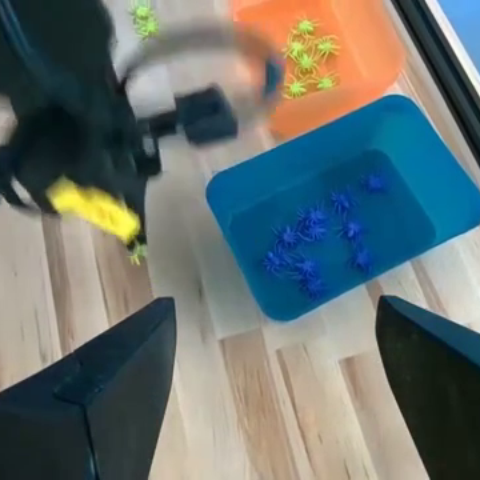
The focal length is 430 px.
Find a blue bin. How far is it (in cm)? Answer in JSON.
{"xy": [380, 142], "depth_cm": 39.8}
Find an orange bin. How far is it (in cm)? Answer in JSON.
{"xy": [362, 42], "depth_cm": 43.9}
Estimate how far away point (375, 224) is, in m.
0.383
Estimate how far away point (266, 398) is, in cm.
34.7
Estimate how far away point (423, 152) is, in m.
0.358
